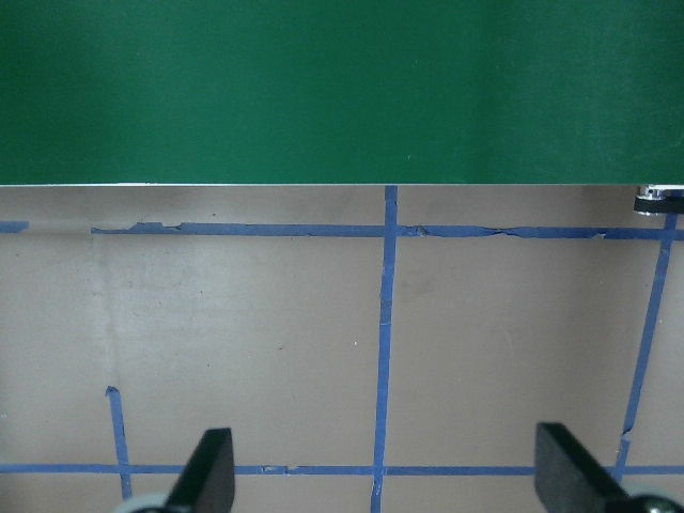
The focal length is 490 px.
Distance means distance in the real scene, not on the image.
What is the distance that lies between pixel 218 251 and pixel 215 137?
122mm

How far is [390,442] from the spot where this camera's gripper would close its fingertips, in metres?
0.34

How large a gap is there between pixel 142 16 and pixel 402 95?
17.0cm

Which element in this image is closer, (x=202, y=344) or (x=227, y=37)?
(x=227, y=37)

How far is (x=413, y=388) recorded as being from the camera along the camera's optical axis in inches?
17.99

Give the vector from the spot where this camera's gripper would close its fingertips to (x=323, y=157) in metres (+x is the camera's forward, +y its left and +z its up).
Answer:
(0.170, 0.028, 0.124)

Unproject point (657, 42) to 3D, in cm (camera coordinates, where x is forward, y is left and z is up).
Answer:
(31.4, -19.8, 13.5)

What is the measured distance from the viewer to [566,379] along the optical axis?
17.97 inches

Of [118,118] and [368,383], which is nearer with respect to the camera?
[118,118]

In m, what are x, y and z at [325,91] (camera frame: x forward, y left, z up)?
(0.319, 0.015, 0.105)

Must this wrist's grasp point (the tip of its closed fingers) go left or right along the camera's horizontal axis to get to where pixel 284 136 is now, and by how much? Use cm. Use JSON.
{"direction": "left", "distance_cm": 5.3}

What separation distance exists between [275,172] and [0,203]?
25.2cm

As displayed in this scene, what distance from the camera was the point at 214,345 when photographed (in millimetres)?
443

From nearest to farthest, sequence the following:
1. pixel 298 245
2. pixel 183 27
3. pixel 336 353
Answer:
pixel 183 27 < pixel 298 245 < pixel 336 353

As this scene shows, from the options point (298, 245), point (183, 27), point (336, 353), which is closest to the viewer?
point (183, 27)

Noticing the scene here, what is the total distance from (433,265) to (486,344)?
0.299 feet

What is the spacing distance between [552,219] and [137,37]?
0.34 meters

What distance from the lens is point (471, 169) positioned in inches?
13.05

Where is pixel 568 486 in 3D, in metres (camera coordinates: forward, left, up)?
(0.124, -0.055, -0.059)

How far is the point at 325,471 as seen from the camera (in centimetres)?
48.0

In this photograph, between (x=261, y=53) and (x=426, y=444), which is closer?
(x=261, y=53)

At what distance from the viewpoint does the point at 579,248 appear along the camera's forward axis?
423 millimetres

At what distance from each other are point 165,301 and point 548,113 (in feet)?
1.11

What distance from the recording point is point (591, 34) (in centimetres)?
31.2

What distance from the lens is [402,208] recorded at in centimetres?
41.2

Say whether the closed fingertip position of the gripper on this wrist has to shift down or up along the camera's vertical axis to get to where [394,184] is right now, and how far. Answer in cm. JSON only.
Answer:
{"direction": "up", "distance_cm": 10.7}

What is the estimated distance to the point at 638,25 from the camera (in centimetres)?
31.1
